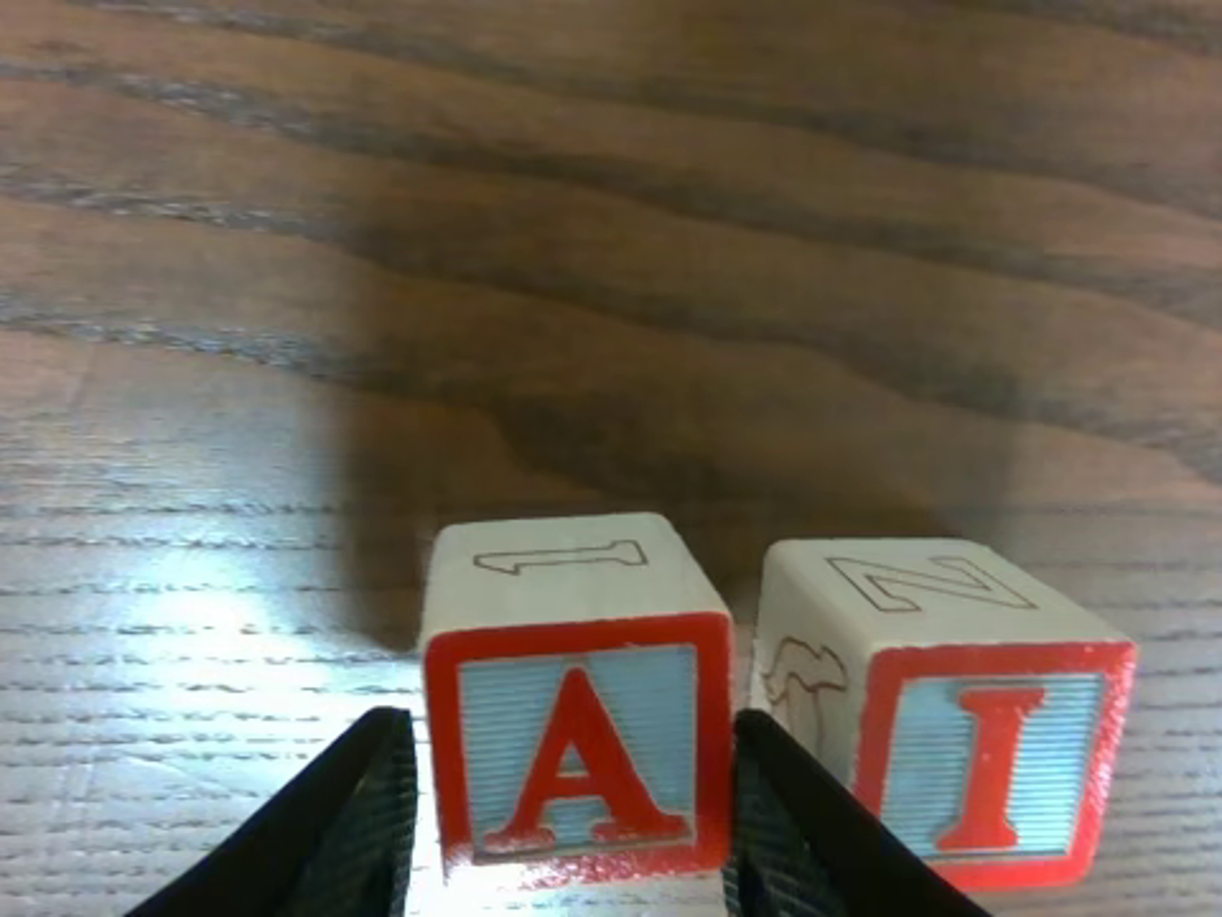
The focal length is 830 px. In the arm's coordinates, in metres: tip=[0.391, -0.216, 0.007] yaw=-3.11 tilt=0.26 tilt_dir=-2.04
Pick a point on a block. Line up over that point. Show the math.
Block: at (576, 739)
Spot straight below the gripper: (553, 752)
Offset right in the picture ~ 0.000 m
Offset up in the picture ~ 0.009 m
Picture right, in the arm's axes = (cos(yaw), sin(yaw)) = (cos(-3.11), sin(-3.11)) = (-1.000, -0.032)
Picture up, in the arm's axes = (-sin(yaw), cos(yaw)) = (0.032, -1.000)
Move = offset right * picture right + offset up * picture up = 0.000 * (-1.000, -0.032) + 0.009 * (0.032, -1.000) = (0.000, -0.009) m
Target = tip + move = (0.391, -0.216) + (0.000, -0.009) = (0.391, -0.225) m
Distance to move = sqrt(0.000**2 + (-0.009)**2) = 0.009 m
Lined up before the move (within 0.02 m)? 0.009 < 0.02, so yes
